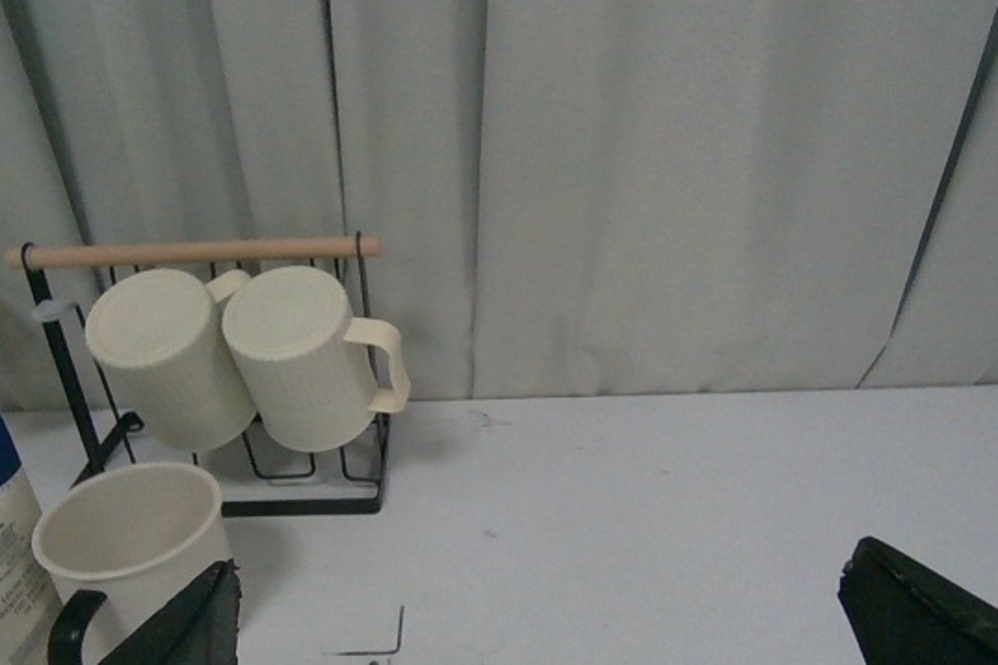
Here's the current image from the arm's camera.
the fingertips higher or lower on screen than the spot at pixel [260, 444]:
Lower.
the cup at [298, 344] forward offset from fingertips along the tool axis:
0.305 metres.
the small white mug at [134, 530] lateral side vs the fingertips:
Left.
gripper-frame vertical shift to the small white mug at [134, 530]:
Down by 0.218 metres.
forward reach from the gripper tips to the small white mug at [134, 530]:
0.264 metres.
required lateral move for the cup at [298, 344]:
Left.
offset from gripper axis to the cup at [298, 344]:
Left by 0.096 metres and down by 0.115 metres.
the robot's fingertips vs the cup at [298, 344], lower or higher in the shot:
Lower.
